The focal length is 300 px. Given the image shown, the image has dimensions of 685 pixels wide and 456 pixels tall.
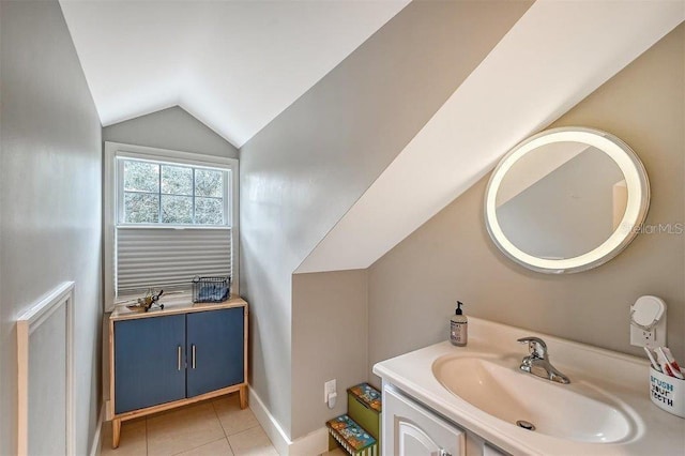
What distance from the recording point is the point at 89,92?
66.0 inches

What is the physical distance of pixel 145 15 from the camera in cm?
128

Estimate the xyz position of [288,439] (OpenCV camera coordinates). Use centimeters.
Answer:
(-33, 128, 182)

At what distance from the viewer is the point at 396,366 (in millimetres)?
1202

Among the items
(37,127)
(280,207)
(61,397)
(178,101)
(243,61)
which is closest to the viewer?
(37,127)

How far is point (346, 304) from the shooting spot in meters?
2.01

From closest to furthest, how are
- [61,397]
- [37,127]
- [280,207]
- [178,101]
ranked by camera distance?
[37,127] < [61,397] < [280,207] < [178,101]

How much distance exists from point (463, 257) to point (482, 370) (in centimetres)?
53

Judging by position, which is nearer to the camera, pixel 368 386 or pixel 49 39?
pixel 49 39

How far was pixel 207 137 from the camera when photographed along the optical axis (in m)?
2.69

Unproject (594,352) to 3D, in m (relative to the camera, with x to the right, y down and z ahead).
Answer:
(0.92, 0.45, 1.09)

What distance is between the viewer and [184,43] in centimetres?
158

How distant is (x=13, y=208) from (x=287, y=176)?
4.24 feet

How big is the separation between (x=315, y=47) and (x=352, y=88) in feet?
0.89

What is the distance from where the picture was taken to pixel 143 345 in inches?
80.8

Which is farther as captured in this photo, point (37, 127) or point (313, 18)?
point (313, 18)

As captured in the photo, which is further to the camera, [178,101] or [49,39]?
[178,101]

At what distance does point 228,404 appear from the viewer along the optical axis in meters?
2.44

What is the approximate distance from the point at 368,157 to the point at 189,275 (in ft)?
6.80

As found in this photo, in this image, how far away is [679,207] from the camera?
954mm

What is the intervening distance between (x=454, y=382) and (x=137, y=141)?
2740 mm

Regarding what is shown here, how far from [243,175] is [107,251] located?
1.18m

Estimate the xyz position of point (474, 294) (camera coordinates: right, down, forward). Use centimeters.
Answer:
(66, 33, 149)
